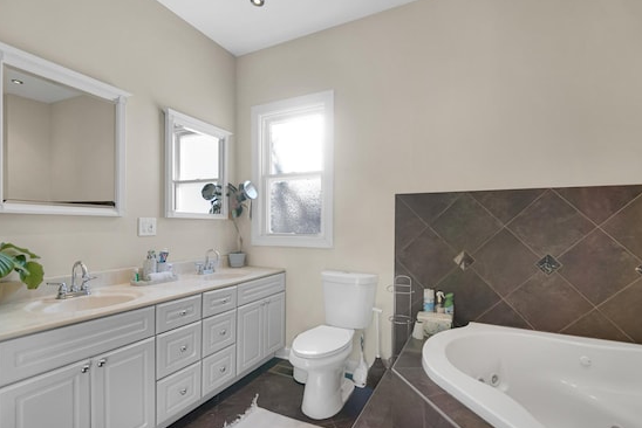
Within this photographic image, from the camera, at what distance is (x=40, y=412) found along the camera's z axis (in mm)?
1176

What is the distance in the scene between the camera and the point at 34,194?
5.25 ft

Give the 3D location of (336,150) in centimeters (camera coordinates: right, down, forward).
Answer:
(13, -52, 246)

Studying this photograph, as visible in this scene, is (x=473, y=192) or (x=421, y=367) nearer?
(x=421, y=367)

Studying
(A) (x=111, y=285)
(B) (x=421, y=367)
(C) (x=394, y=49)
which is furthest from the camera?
(C) (x=394, y=49)

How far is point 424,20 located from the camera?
7.18 ft

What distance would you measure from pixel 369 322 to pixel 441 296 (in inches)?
22.2

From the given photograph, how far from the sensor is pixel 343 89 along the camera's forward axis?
245cm

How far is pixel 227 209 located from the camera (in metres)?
2.79

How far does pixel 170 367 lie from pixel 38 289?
802 millimetres

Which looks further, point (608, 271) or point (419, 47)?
point (419, 47)

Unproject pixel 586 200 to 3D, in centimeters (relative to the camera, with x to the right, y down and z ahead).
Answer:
(154, -8, 172)

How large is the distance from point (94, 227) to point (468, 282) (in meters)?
2.40

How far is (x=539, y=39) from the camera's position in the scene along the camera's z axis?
1.85m

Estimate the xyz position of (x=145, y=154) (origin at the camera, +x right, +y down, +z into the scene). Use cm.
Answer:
(-123, -41, 215)

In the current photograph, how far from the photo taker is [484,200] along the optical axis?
196cm

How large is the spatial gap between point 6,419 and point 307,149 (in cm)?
231

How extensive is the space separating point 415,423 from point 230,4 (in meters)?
2.86

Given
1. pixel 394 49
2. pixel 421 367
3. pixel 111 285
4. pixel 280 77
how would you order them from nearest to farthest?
pixel 421 367 < pixel 111 285 < pixel 394 49 < pixel 280 77

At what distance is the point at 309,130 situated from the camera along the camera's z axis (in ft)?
8.75

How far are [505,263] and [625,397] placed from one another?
2.69ft

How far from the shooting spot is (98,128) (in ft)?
6.19
